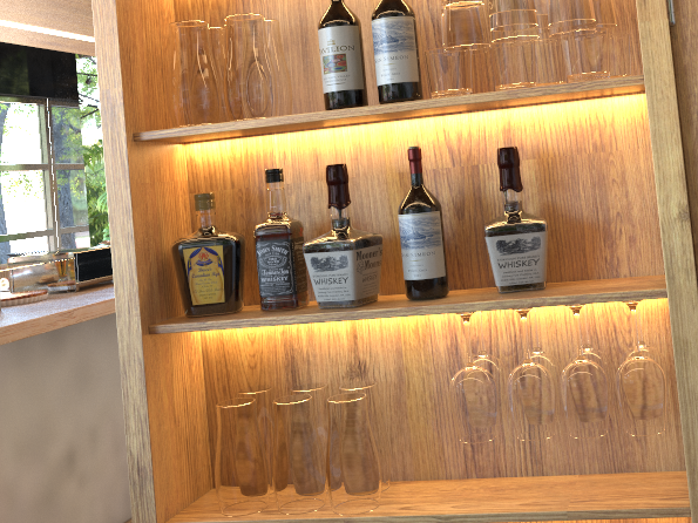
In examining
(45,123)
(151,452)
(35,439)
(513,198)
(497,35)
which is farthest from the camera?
(45,123)

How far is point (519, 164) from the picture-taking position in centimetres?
200

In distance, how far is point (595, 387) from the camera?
6.20ft

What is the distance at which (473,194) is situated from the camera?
2.12 metres

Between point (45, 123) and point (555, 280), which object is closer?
point (555, 280)

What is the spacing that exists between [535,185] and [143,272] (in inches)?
31.3

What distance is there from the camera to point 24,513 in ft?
14.1

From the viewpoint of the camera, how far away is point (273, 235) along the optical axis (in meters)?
2.10

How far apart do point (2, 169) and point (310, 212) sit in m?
9.25

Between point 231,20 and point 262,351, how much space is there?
0.71 m

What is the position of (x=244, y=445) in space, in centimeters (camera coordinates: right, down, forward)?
(-20, 35, 212)

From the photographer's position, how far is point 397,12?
1942 mm

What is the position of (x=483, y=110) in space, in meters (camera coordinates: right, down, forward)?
(0.27, -0.31, 2.10)

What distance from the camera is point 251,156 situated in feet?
7.43

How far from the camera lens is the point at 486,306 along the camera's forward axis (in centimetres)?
192

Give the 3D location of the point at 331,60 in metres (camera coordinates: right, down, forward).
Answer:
(-0.04, -0.39, 2.01)

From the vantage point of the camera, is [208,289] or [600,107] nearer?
[600,107]

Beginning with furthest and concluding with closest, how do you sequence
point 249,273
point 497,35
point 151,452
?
point 249,273, point 151,452, point 497,35

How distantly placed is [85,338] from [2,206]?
262 inches

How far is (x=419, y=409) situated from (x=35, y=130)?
10.0m

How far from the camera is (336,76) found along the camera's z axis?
201 centimetres

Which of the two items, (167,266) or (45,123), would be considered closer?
(167,266)

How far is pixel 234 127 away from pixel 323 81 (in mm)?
193
